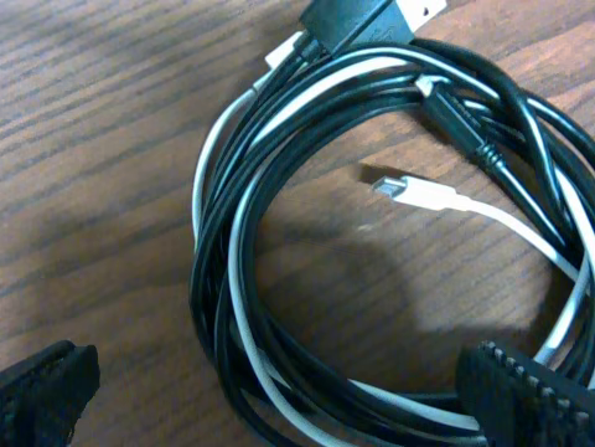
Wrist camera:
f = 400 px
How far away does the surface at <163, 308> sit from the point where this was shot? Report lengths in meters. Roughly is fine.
The depth is 0.12 m.
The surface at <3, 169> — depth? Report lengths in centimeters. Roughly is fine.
About 13 cm.
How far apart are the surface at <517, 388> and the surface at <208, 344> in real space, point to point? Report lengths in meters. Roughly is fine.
The distance is about 0.08 m.
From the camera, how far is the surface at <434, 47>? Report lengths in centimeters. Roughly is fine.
About 12 cm.
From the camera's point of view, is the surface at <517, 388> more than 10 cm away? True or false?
False.
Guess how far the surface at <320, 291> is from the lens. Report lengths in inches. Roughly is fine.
About 5 in.
